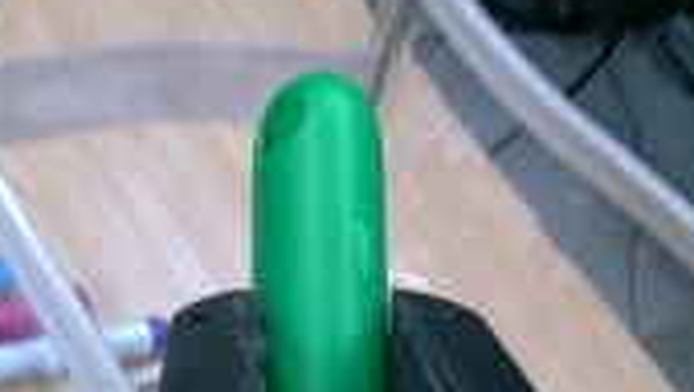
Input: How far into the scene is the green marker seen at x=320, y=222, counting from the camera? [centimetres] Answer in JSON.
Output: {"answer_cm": 10.6}
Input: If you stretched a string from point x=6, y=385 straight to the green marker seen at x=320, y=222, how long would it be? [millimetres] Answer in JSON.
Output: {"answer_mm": 274}
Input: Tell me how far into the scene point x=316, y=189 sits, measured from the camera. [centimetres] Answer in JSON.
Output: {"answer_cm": 11.0}
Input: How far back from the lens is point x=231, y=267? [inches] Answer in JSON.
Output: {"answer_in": 16.1}
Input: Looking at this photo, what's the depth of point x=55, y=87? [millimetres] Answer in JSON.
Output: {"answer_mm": 250}
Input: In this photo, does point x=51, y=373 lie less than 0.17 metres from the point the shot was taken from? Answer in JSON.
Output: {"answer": false}
